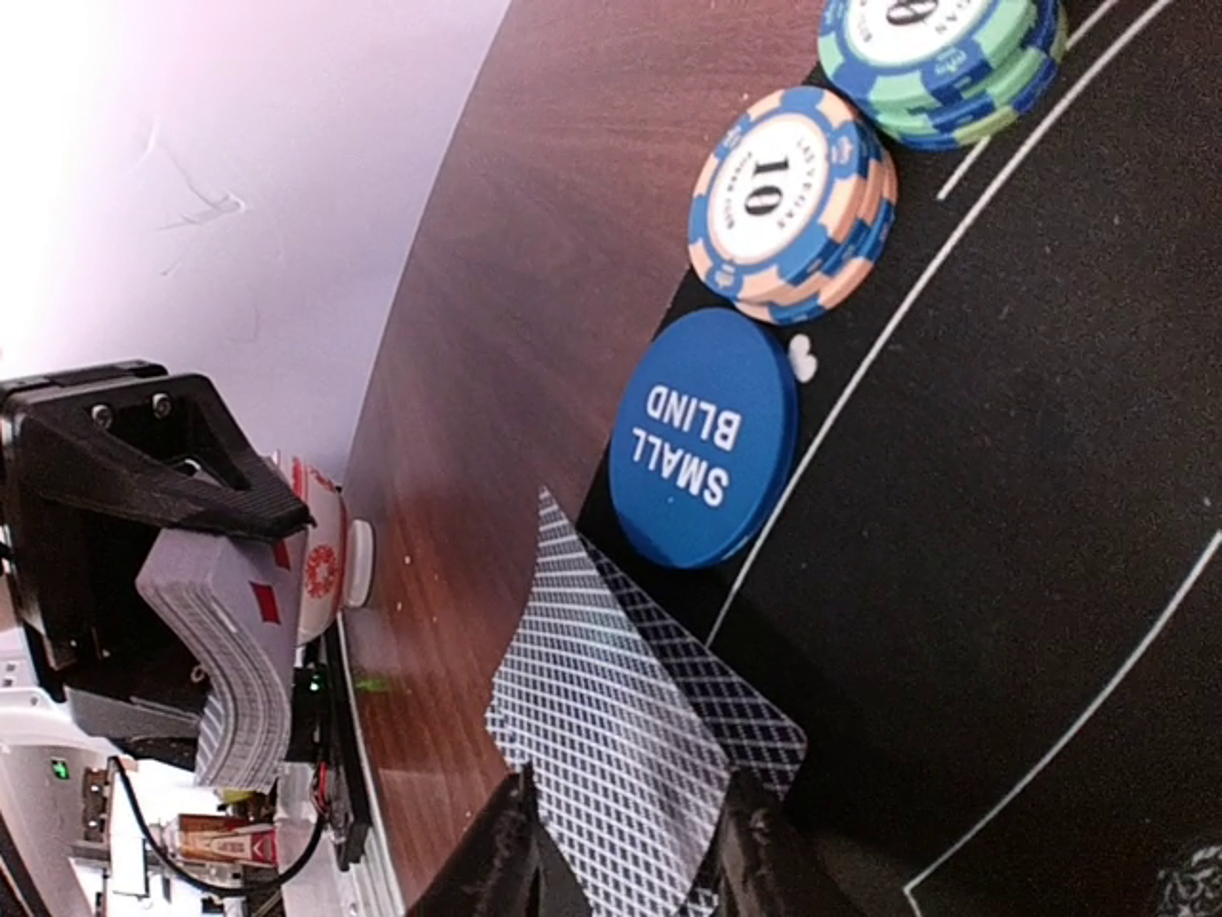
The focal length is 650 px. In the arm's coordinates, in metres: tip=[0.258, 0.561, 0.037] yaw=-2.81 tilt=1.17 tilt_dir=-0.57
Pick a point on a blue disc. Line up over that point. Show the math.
Blue disc: pixel (707, 425)
Where the gripper would land: (674, 796)
Error right in the image ≈ 0.011 m
Error up in the image ≈ 0.063 m
Image right, in the arm's axes = (cos(yaw), sin(yaw)) = (cos(-2.81), sin(-2.81)) = (-0.946, -0.326)
Image up, in the arm's axes = (-sin(yaw), cos(yaw)) = (0.326, -0.946)
Move = error right * image right + error up * image up = 0.011 * (-0.946, -0.326) + 0.063 * (0.326, -0.946) = (0.010, -0.063) m
New position = tip + move = (0.258, 0.561) + (0.010, -0.063) = (0.268, 0.498) m
Length of the move = sqrt(0.010^2 + (-0.063)^2) = 0.064 m
Lined up before the move (within 0.02 m)? 0.064 >= 0.02, so no
